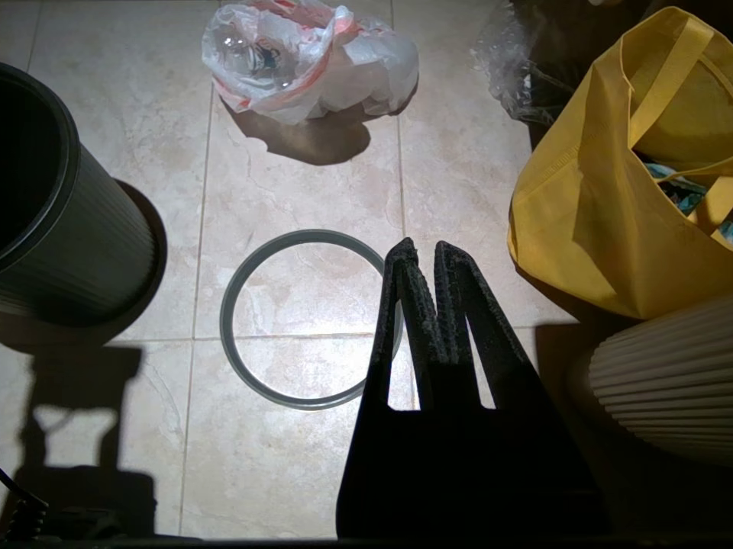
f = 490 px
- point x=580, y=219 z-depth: 590 mm.
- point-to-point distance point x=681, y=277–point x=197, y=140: 701 mm.
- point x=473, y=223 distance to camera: 748 mm.
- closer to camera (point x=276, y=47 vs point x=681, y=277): Point x=681, y=277.
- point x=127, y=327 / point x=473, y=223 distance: 524 mm.
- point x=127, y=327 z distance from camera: 706 mm.
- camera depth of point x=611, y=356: 548 mm.
